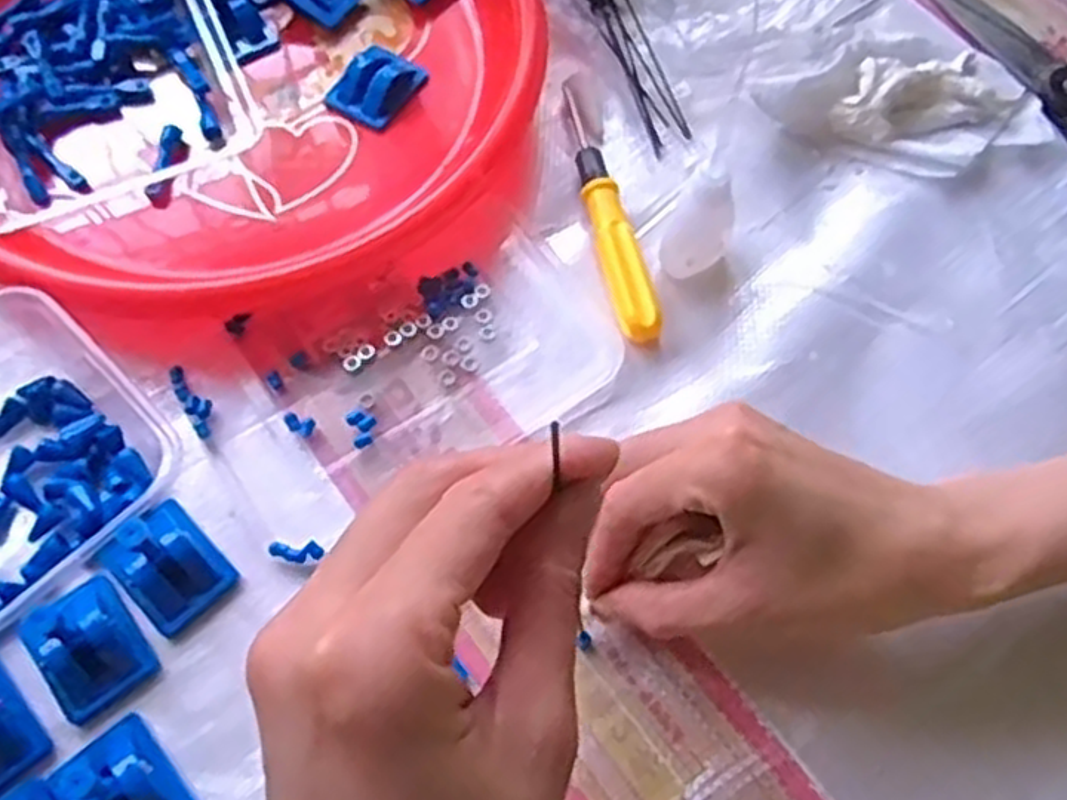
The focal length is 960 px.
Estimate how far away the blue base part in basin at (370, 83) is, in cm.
46.5
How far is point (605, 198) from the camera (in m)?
0.432
